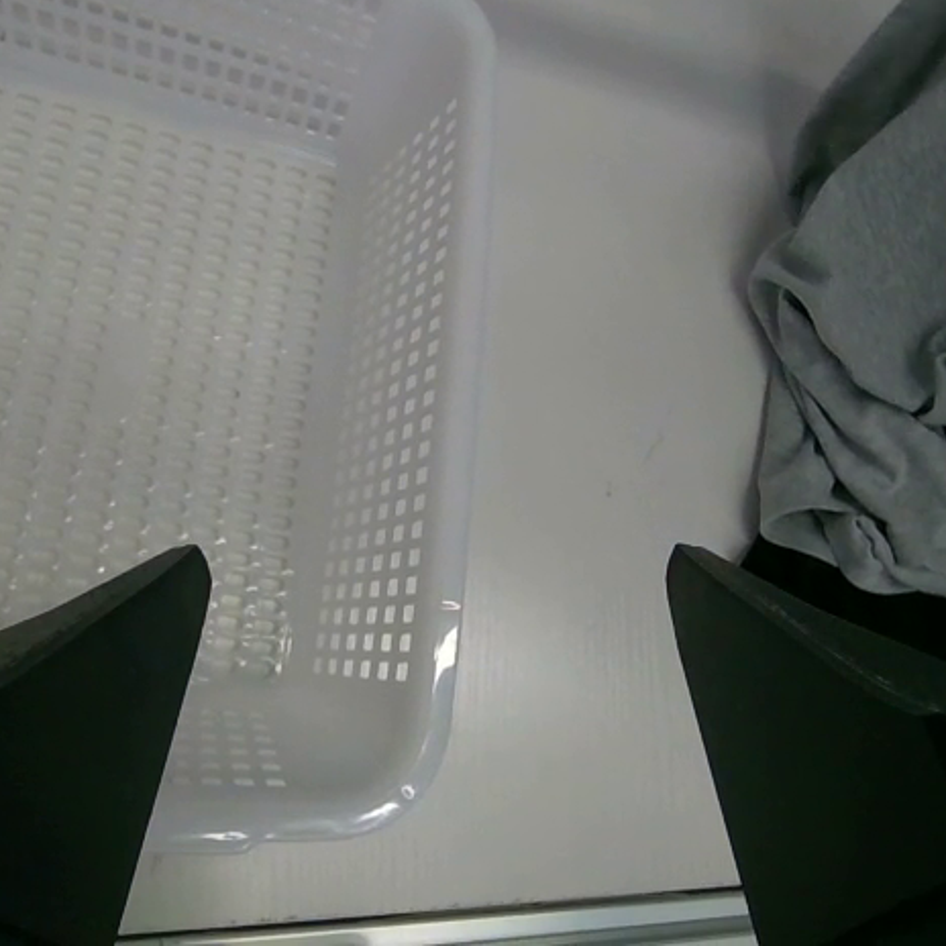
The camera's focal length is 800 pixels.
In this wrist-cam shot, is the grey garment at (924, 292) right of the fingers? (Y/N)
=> Y
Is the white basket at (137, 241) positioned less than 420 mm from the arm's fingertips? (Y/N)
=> Y
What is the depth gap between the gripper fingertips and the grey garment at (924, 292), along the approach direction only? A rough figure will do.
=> About 292 mm
